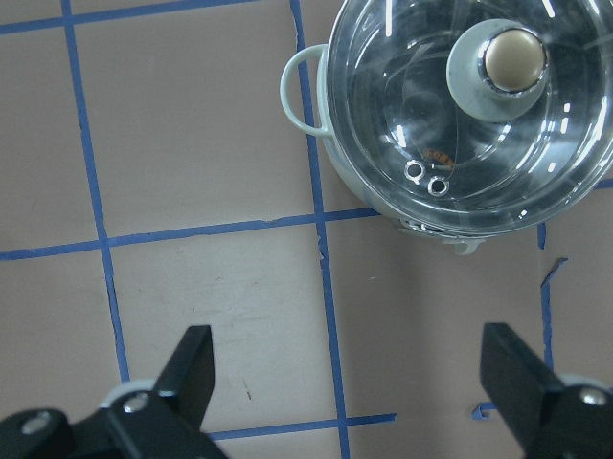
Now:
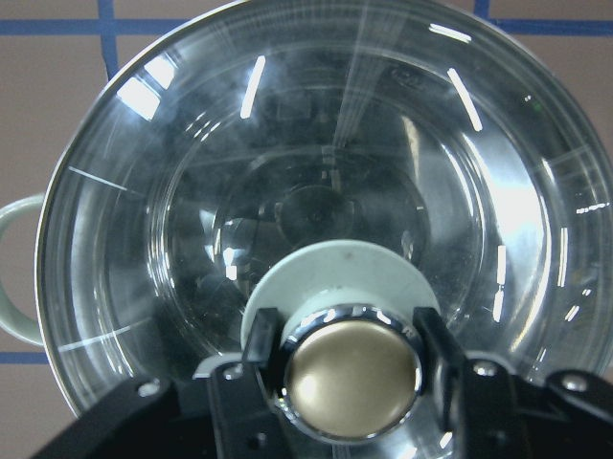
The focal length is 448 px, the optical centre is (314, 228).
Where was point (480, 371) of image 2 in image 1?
moved
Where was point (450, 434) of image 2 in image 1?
on the gripper
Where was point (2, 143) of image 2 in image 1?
[224, 75]
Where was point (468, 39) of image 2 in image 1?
out of view
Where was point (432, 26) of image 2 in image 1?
out of view
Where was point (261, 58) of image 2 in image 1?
out of view
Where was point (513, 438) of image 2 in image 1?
on the gripper
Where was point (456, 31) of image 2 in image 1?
out of view
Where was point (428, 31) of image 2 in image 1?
out of view
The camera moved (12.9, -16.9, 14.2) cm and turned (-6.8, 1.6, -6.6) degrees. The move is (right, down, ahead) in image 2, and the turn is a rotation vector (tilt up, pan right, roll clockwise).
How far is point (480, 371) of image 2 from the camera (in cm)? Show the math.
Same point in image 1: it moved, so can't triangulate
Depth ≈ 10.8 cm
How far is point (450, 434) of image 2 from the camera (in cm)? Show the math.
Same point in image 1: it moves with the camera, so can't triangulate
Depth ≈ 8.2 cm
